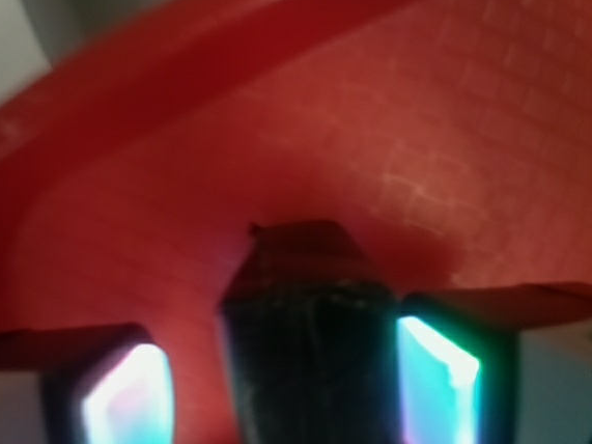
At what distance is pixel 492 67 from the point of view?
8.8 cm

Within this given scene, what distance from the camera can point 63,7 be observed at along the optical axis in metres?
0.085

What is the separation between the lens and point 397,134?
3.55 inches

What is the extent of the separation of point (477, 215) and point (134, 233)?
0.094 meters

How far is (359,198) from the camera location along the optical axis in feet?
0.302

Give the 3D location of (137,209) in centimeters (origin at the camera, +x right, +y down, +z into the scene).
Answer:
(-4.4, -0.4, 9.2)

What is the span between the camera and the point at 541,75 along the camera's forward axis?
8.9cm

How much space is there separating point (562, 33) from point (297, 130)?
0.077 m

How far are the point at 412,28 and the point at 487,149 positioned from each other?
0.037 m

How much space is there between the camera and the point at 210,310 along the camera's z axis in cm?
9.5

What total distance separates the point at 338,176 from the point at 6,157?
0.086 m

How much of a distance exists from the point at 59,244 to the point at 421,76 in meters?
0.110

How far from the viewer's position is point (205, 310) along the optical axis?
9.5cm

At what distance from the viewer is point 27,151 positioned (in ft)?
0.264

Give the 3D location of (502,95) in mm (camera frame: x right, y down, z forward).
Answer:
(54, -33, 89)

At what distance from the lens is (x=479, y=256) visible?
94 mm

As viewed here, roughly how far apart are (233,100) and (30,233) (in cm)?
7.1

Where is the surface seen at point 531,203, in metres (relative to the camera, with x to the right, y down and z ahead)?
(0.064, -0.005, 0.092)
